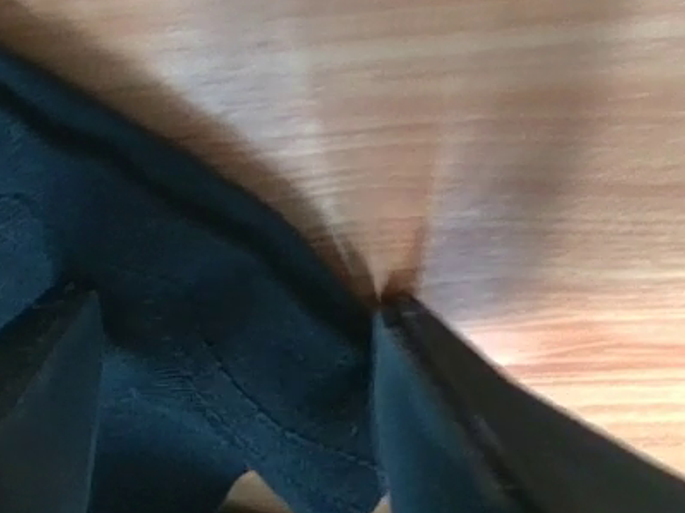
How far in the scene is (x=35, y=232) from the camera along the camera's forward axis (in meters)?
0.131

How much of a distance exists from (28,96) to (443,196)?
0.049 metres

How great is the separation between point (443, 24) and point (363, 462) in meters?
0.082

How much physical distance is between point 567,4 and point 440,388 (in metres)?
0.039

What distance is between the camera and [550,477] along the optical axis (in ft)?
0.286

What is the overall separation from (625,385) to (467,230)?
4.6 centimetres

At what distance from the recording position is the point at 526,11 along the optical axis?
0.349 ft

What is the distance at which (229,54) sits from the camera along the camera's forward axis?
111 millimetres

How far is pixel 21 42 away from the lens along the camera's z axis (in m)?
0.109

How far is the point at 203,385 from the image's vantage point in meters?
0.153

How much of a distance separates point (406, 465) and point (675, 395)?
0.056 m

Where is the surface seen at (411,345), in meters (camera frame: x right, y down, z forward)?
(0.007, 0.010, 0.128)

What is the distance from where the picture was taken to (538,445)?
96 millimetres

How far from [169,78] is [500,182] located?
0.040 metres

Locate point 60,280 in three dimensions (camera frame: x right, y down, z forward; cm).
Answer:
(-3.6, 0.3, 13.7)

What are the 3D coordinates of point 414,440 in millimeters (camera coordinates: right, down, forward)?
(8, 20, 126)

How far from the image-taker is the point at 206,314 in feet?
0.469

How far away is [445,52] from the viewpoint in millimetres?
111
